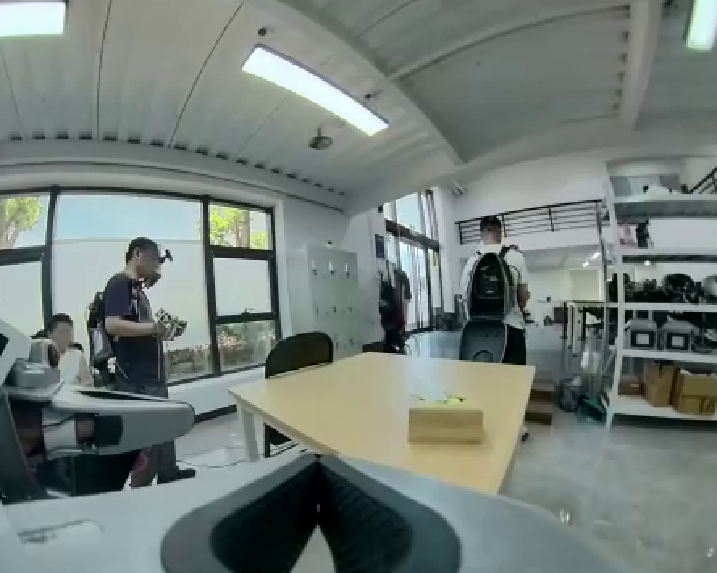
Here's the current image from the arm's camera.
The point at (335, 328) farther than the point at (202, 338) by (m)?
0.60 m
